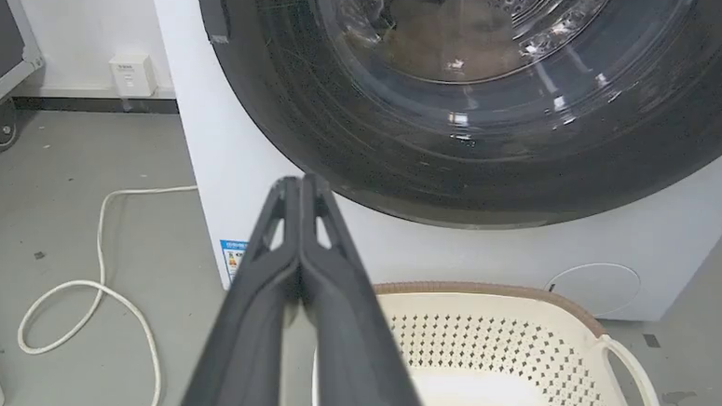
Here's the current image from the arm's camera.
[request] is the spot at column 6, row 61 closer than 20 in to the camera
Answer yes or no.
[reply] No
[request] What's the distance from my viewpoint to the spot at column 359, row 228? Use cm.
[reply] About 56.1 cm
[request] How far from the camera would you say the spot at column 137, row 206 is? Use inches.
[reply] About 34.0 in
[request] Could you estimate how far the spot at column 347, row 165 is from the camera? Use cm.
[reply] About 46.5 cm
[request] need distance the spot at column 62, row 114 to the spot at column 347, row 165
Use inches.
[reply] About 41.7 in
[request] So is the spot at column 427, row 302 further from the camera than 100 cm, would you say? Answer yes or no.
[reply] No
